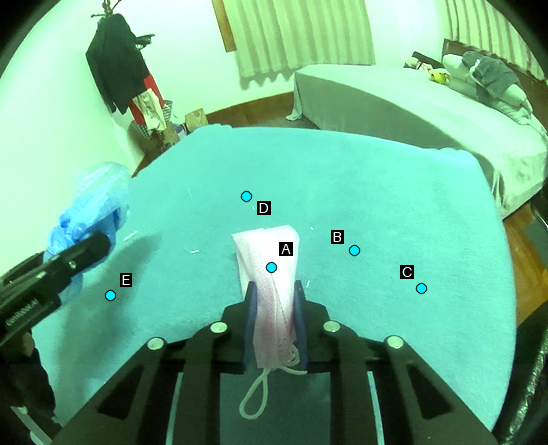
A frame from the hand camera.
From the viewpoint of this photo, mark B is 15.2 centimetres away.
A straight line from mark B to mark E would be 24.4 centimetres long.
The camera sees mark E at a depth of 16.8 centimetres.
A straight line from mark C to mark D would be 18.5 centimetres long.
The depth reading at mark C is 11.9 centimetres.
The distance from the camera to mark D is 22.0 centimetres.
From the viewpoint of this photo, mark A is 11.8 centimetres away.
